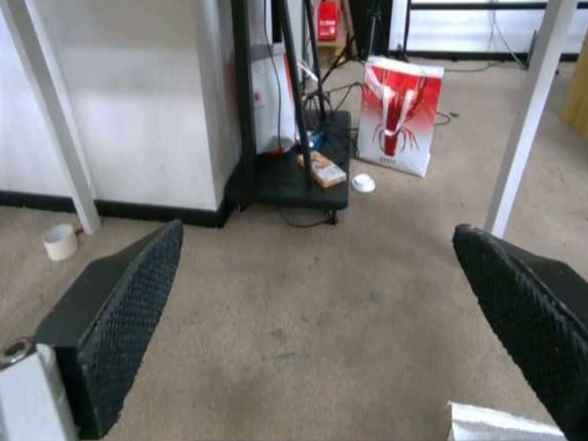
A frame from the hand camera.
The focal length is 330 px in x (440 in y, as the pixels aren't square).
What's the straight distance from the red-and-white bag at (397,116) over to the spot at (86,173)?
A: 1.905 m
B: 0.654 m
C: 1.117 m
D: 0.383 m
C
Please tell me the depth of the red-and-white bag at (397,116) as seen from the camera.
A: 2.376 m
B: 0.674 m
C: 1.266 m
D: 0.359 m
C
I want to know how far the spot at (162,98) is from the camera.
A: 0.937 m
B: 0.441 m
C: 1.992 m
A
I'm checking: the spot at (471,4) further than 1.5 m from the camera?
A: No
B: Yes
B
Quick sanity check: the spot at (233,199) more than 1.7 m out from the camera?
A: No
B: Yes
A
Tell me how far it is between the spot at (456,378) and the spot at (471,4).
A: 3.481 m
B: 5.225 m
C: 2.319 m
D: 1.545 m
C
